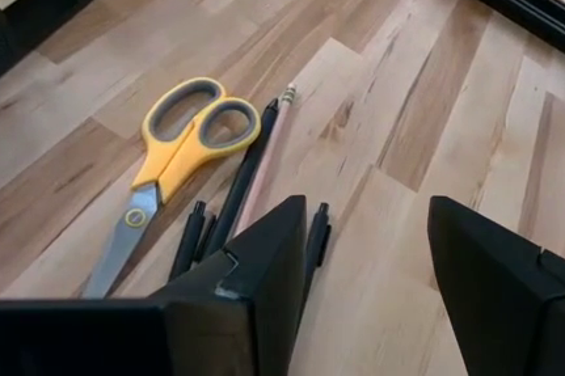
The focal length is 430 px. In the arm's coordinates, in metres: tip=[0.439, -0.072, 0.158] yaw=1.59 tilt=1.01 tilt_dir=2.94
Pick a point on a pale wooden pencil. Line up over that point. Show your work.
Pale wooden pencil: pixel (286, 100)
Going straight down, the gripper lands at: (258, 343)
Error right in the image ≈ 0.001 m
Error up in the image ≈ 0.179 m
Image right, in the arm's axes = (cos(yaw), sin(yaw)) = (cos(1.59), sin(1.59)) = (-0.019, 1.000)
Image up, in the arm's axes = (-sin(yaw), cos(yaw)) = (-1.000, -0.019)
Move = error right * image right + error up * image up = 0.001 * (-0.019, 1.000) + 0.179 * (-1.000, -0.019) = (-0.179, -0.002) m
Target = tip + move = (0.439, -0.072) + (-0.179, -0.002) = (0.260, -0.074) m
Distance to move = sqrt((-0.179)^2 + (-0.002)^2) = 0.179 m
Lined up to begin with (within 0.02 m)? 0.179 >= 0.02, so no
